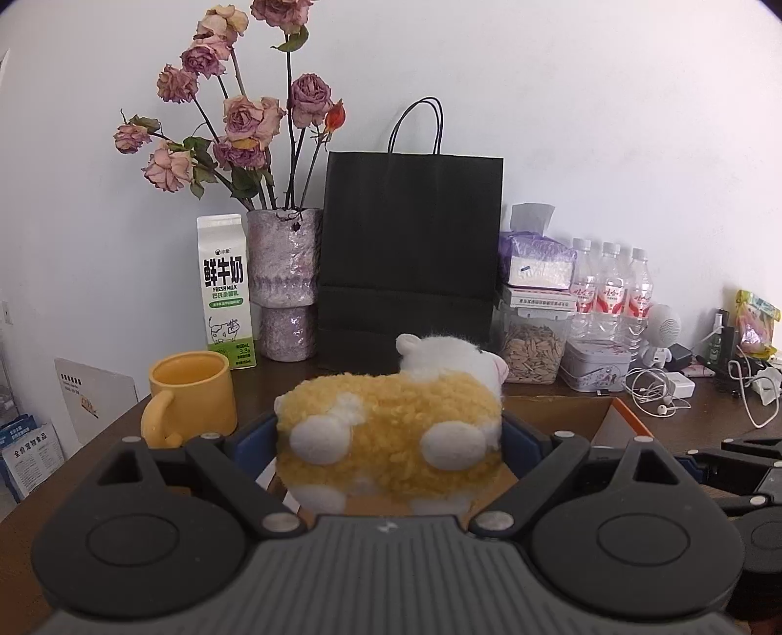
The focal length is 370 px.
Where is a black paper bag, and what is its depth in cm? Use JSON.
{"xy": [411, 225], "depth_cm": 49.5}
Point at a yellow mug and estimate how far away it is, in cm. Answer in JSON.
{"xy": [191, 387], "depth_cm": 31.6}
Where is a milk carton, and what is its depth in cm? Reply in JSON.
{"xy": [221, 234], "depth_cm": 47.3}
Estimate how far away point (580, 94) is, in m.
0.487
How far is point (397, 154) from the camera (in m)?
0.480
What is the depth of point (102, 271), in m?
0.691
